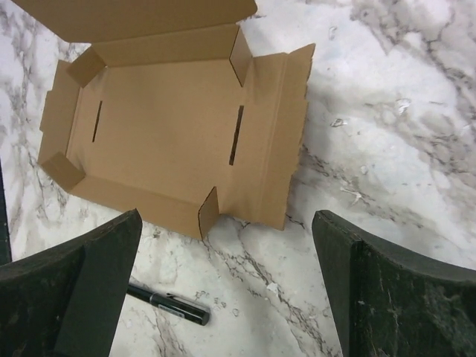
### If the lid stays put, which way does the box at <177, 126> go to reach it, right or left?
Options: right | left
left

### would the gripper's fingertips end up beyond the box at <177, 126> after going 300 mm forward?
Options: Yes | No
Yes

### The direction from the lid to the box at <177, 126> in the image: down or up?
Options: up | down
down

